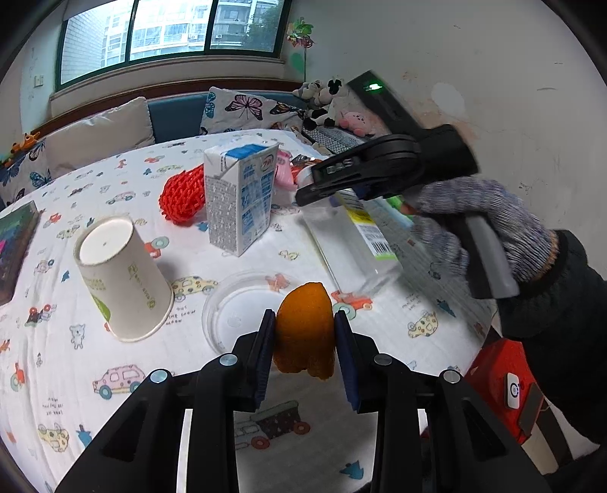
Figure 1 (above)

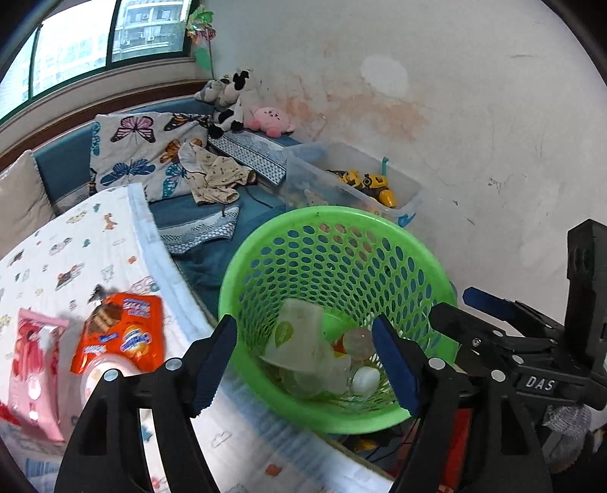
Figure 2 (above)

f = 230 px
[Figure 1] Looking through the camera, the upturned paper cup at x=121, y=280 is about 12 centimeters away.
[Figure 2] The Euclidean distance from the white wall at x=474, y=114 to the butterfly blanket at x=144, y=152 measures 124 centimeters.
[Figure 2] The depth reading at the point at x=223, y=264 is 66 centimeters.
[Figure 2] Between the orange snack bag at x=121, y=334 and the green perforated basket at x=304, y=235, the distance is 26 centimeters.
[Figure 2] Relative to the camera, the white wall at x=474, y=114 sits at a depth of 47 centimeters.
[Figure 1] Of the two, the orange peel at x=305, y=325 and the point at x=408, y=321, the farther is the point at x=408, y=321.
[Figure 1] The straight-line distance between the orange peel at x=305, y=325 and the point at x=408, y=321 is 15 centimeters.
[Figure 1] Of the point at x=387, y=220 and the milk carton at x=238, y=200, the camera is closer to the milk carton at x=238, y=200.
